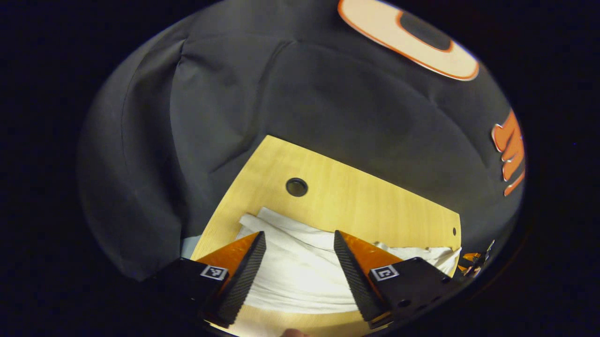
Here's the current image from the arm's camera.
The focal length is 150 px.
Question: How far back from the lens is point (353, 72)?
Answer: around 19.6 centimeters

Question: Can you measure point (301, 60) to point (272, 242)?
Answer: around 39.4 centimeters

Question: How far apart, point to point, are point (333, 132) and point (353, 72)?
Answer: around 17.3 centimeters

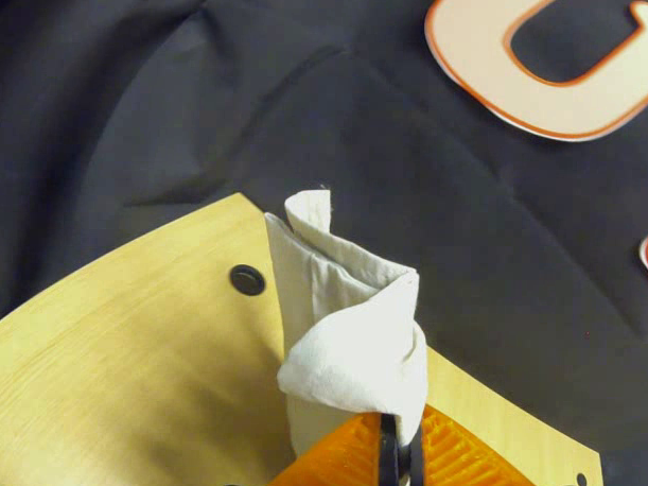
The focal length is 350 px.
Question: How far back from the lens is point (369, 184)?
Answer: around 50.9 centimeters

Question: Can you measure point (360, 452) to point (172, 179)?
Answer: around 58.7 centimeters

Question: How far apart, point to point, are point (457, 290) and point (461, 175)?
Answer: around 21.7 centimeters

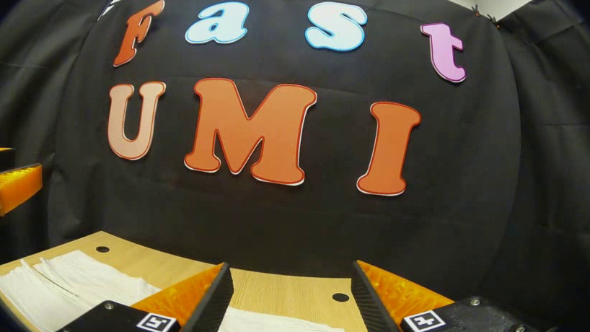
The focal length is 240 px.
Question: How far back from the lens is point (266, 164)?
Answer: around 62.2 centimeters

Question: Can you measure point (143, 215) to point (266, 164)?
Answer: around 47.3 centimeters

Question: How far apart, point to point, are point (367, 254) and point (120, 273)?
Answer: around 75.6 centimeters

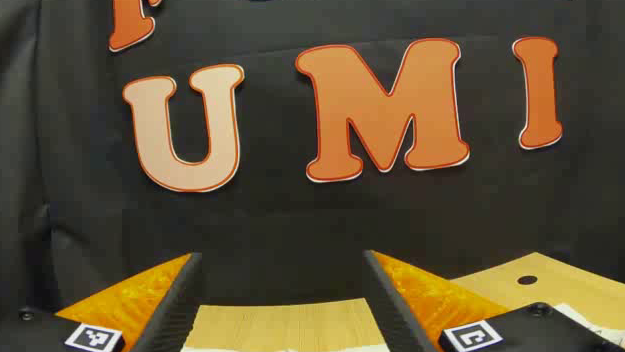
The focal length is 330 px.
Question: How far back from the lens is point (41, 166)?
Answer: around 63.0 centimeters

Question: Can you measure point (288, 338) to point (386, 224)?
Answer: around 36.5 centimeters

Question: How far apart, point to point, are point (182, 127) and point (41, 166)?
Answer: around 44.4 centimeters

